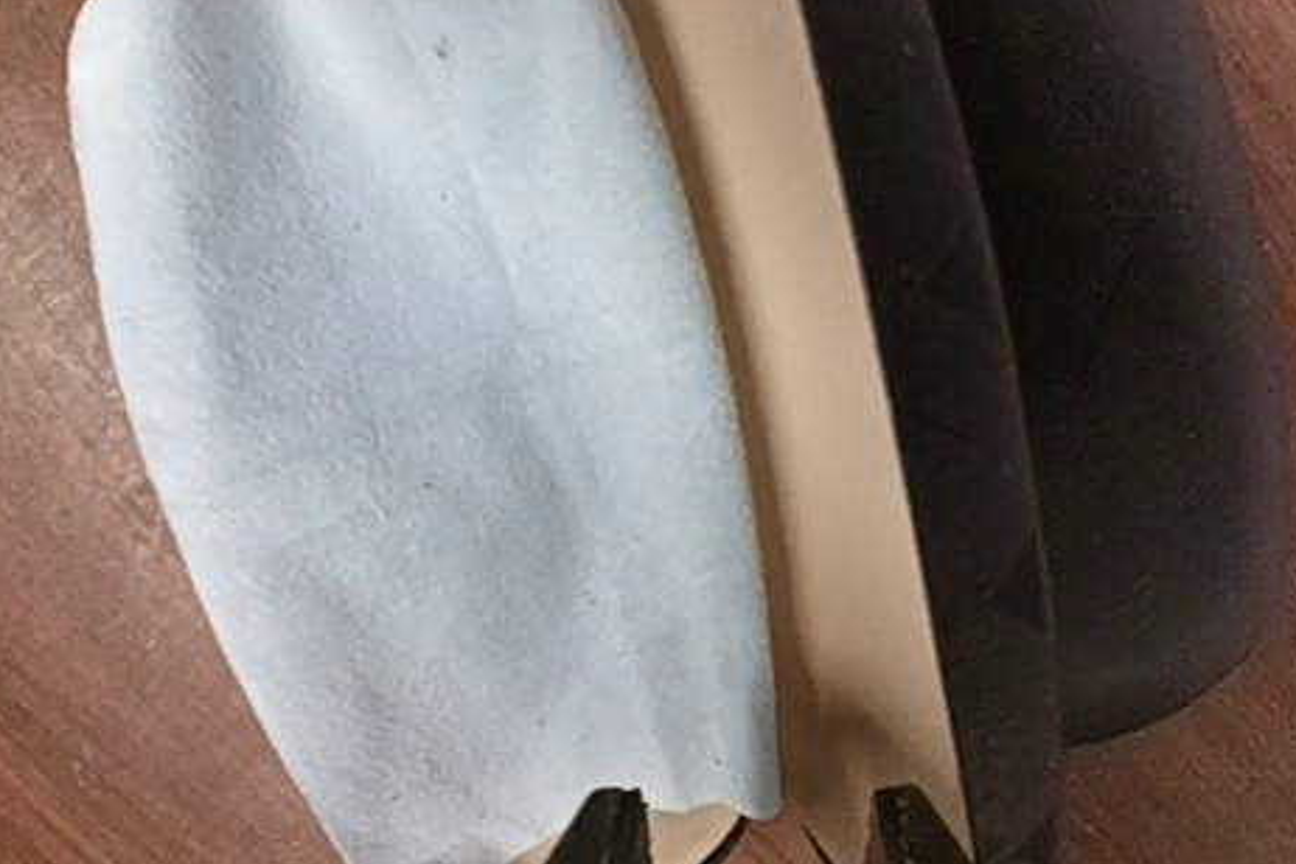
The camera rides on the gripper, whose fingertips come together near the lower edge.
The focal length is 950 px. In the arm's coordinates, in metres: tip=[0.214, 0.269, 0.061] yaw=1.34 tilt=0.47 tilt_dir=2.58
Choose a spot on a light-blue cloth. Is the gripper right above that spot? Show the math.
Light-blue cloth: pixel (408, 298)
Where the gripper would land: (720, 723)
Offset right in the image: about -0.039 m
Offset up in the image: about 0.059 m
Image right, in the arm's axes = (cos(yaw), sin(yaw)) = (cos(1.34), sin(1.34)) = (0.229, 0.973)
Image up, in the arm's axes = (-sin(yaw), cos(yaw)) = (-0.973, 0.229)
Move = offset right * image right + offset up * image up = -0.039 * (0.229, 0.973) + 0.059 * (-0.973, 0.229) = (-0.066, -0.024) m
Target = tip + move = (0.214, 0.269) + (-0.066, -0.024) = (0.148, 0.245) m
Length of the move = sqrt((-0.066)^2 + (-0.024)^2) = 0.070 m
Lined up (within 0.02 m)? 0.070 >= 0.02, so no
